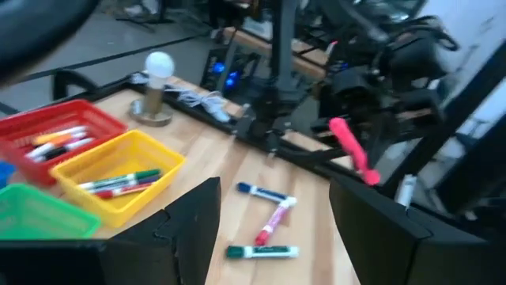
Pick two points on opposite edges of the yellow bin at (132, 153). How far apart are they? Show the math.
True size ≈ 11.6 cm
Edges: (99, 146), (147, 203)
Size in pixels = √((147 - 99)² + (203 - 146)²) = 75 px
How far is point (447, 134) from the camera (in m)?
0.529
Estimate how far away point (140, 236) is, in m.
0.059
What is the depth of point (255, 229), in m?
0.444
